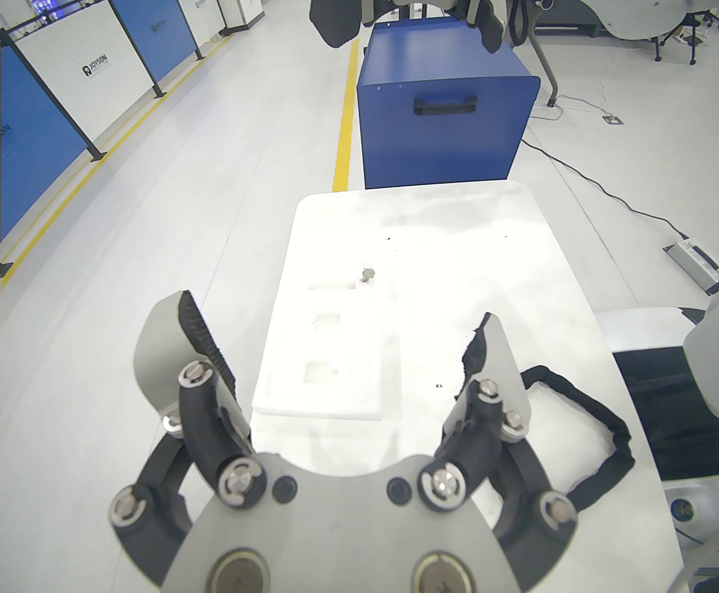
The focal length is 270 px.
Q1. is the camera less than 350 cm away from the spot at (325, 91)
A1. yes

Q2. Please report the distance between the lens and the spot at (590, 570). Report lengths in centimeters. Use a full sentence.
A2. The spot at (590, 570) lies at roughly 27.8 cm from the camera.

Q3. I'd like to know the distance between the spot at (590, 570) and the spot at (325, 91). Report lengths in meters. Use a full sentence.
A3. The distance from the spot at (590, 570) to the spot at (325, 91) is 3.312 m.

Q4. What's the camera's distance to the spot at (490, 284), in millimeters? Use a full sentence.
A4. The spot at (490, 284) is at a depth of 520 mm.

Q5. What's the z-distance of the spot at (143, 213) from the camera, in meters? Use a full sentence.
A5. The spot at (143, 213) appears at a camera distance of 1.870 m.

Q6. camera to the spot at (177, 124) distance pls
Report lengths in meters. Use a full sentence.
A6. The spot at (177, 124) appears at a camera distance of 2.633 m.

